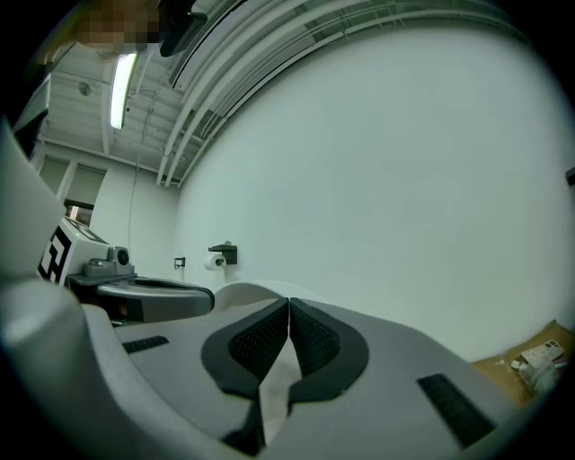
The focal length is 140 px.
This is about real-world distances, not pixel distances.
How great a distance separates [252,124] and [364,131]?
869 millimetres

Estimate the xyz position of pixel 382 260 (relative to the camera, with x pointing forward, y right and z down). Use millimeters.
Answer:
(306, 242, 79)

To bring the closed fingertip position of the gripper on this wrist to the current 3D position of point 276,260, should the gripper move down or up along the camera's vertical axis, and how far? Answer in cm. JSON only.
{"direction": "down", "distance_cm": 6.7}

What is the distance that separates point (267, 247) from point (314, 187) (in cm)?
30.0

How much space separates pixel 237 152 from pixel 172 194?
2.266 metres

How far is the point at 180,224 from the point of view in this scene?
1.686 metres

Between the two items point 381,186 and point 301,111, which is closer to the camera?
point 381,186

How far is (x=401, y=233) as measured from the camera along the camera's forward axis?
0.944ft

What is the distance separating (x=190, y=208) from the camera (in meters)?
1.397

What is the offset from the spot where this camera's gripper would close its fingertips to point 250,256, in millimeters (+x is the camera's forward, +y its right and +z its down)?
(501, -173, 71)

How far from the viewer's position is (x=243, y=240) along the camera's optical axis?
65.8 centimetres

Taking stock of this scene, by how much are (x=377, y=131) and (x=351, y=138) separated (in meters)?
0.094

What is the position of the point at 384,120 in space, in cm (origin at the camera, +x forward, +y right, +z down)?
(33.1, 33.2, -37.8)

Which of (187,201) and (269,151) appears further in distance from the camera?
(187,201)

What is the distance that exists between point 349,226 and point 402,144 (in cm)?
31.6

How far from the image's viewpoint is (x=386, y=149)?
328mm

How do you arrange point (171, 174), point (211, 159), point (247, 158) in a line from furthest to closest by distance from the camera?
point (171, 174) → point (211, 159) → point (247, 158)

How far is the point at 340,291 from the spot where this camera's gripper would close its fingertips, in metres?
0.319

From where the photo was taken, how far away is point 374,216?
335 mm

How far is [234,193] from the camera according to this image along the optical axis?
783 mm

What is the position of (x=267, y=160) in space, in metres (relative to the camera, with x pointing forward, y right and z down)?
(0.650, -0.113, -0.360)

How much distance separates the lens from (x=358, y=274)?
0.335m

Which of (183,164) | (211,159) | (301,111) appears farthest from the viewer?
(183,164)

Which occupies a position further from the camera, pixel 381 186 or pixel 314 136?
pixel 314 136

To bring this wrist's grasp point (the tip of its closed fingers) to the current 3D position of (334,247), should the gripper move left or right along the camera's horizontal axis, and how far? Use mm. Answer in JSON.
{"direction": "right", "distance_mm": 143}

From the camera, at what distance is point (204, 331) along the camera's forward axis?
4.5cm

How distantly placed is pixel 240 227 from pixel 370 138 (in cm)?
68.8
